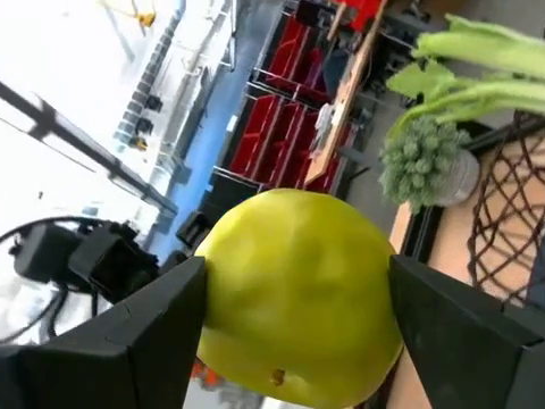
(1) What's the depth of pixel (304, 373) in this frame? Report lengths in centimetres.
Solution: 9.8 centimetres.
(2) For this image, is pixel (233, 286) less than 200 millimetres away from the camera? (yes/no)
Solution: Yes.
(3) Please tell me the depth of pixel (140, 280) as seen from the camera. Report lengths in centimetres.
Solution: 34.7 centimetres.
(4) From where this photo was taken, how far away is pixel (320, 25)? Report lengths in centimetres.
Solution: 446.1 centimetres.
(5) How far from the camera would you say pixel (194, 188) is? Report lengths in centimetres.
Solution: 479.4 centimetres.
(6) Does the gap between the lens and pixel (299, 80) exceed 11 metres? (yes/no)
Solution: No.
